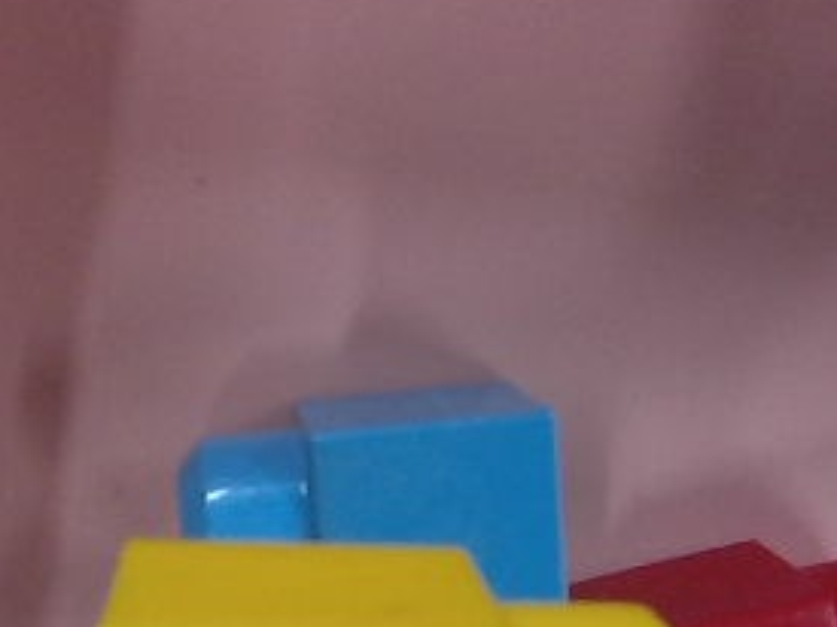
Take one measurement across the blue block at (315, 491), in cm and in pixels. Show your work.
Physical span ≈ 5.9 cm
Edges: (181, 491), (558, 491)
Apparent span = 558 - 181 = 377 px
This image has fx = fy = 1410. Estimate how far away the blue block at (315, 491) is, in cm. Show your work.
Depth = focal length * physical span / apparent span = 1410 * 5.9 / 377 = 22.1 cm
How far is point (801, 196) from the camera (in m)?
0.251
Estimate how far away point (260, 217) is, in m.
0.243
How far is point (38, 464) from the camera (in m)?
0.246
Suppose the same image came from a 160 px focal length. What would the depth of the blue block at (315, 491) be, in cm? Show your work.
Depth = focal length * physical span / apparent span = 160 * 5.9 / 377 = 2.5 cm
